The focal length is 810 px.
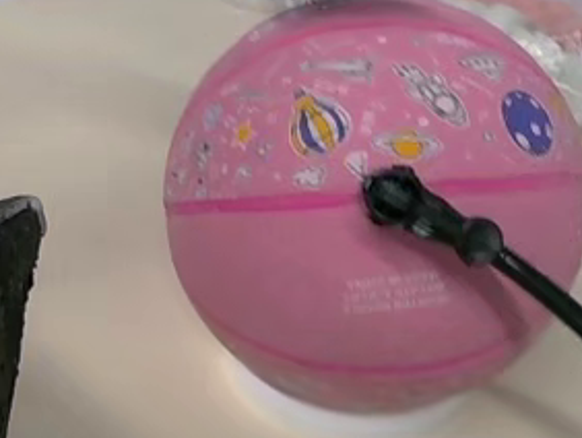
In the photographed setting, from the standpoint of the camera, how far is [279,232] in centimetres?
27.7

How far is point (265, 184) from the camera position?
279mm

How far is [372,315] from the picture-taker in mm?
278

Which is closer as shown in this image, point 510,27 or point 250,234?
point 250,234

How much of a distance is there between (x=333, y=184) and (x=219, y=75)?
0.245 ft

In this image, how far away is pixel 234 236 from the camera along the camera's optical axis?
11.29 inches

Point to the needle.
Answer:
(389, 191)

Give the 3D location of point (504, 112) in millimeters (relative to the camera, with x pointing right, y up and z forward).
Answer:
(74, 37, 283)

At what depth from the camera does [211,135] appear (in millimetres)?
300

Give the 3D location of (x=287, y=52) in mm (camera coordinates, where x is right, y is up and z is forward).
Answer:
(-1, 62, 297)

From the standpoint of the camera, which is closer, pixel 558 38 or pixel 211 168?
pixel 211 168

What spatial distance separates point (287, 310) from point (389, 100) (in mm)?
81

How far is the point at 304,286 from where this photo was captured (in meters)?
0.28

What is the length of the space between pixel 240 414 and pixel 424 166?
0.14 metres

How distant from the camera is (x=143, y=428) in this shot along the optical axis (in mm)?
324

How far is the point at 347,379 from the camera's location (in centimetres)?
29.6

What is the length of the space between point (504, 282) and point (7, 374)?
0.728ft

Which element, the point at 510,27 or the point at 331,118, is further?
the point at 510,27
